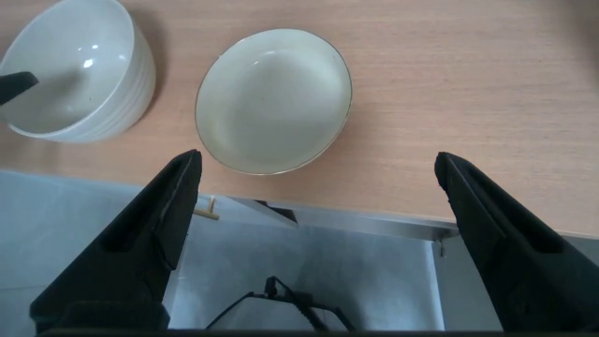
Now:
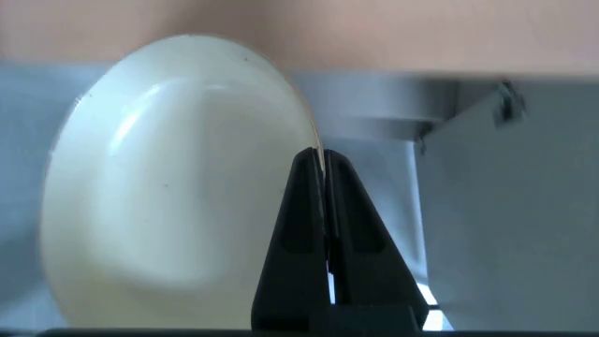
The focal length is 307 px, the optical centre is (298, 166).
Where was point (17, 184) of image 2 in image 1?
[48, 264]
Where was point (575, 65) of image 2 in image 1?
[588, 231]
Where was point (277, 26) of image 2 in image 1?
[332, 176]
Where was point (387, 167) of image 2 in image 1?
[405, 264]
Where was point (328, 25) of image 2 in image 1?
[375, 179]
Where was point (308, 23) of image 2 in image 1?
[358, 176]
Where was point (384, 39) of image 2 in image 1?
[422, 195]
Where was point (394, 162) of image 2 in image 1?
[412, 259]
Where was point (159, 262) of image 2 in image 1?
out of view
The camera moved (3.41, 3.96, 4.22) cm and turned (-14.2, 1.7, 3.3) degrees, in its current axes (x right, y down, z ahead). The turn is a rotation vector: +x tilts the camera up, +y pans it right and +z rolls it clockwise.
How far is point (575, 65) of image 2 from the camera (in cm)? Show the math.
Same point in image 1: (588, 231)
Lens distortion: small
Corrected for the turn = (588, 231) rotated by (14.2, -1.7, -3.3) degrees = (568, 138)
Parallax in y = 138 - 65 = 73 px
Pixels from centre = 138 - 166 = -28 px
Depth = (focal length × move down - pixels from centre × move ahead) / parallax = (307 × 3.96 - (-28) × 4.22) / 73 = (1215.72 - (-118.16)) / 73 = 1333.88 / 73 = 18.3 cm
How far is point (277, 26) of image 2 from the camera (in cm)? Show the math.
Same point in image 1: (332, 176)
Lens distortion: small
Corrected for the turn = (332, 176) rotated by (14.2, -1.7, -3.3) degrees = (322, 97)
Parallax in y = 97 - 26 = 71 px
Pixels from centre = 97 - 166 = -69 px
Depth = (focal length × move down - pixels from centre × move ahead) / parallax = (307 × 3.96 - (-69) × 4.22) / 71 = (1215.72 - (-291.18)) / 71 = 1506.9 / 71 = 21.2 cm
